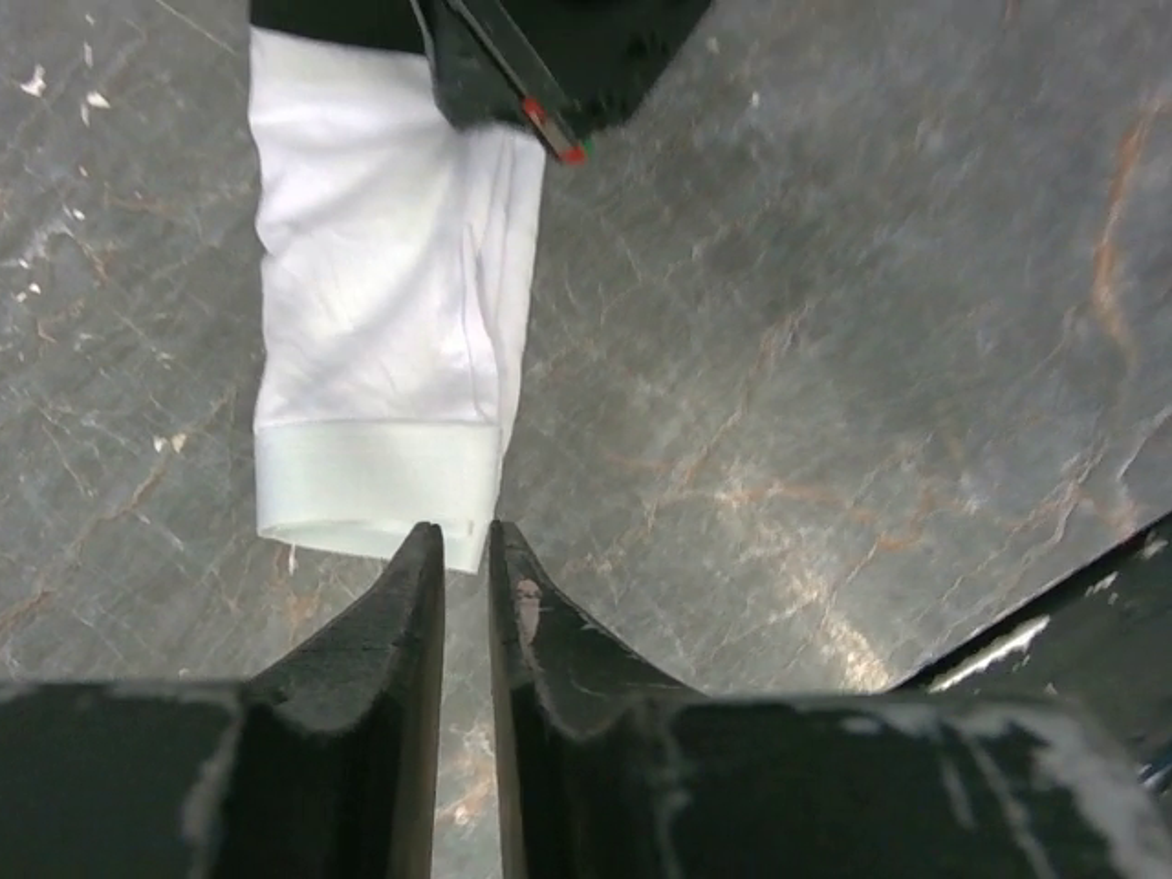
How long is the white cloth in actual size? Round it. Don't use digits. seventeen centimetres
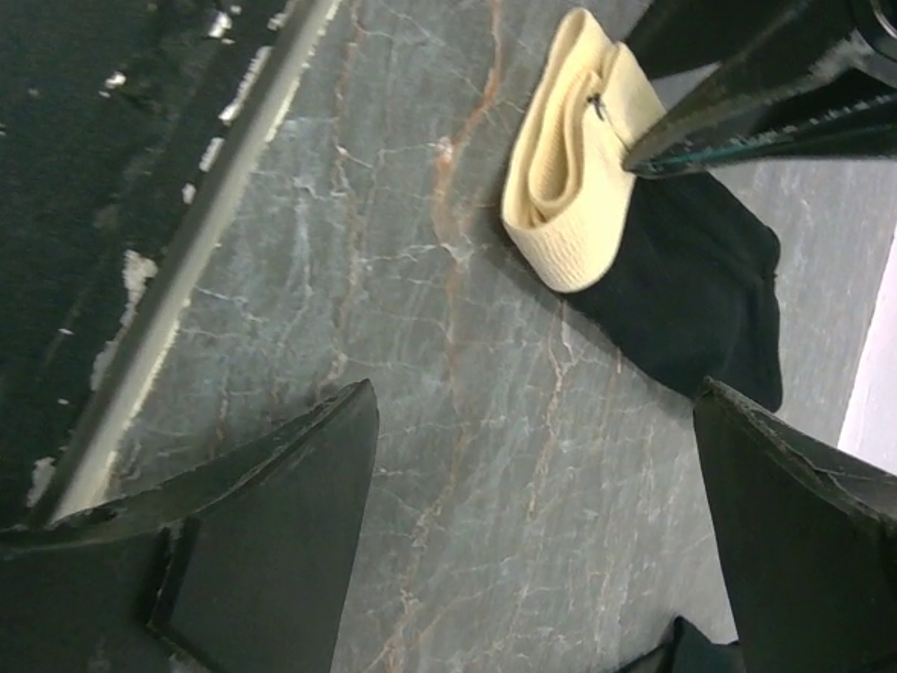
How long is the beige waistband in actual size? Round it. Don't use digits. seven centimetres
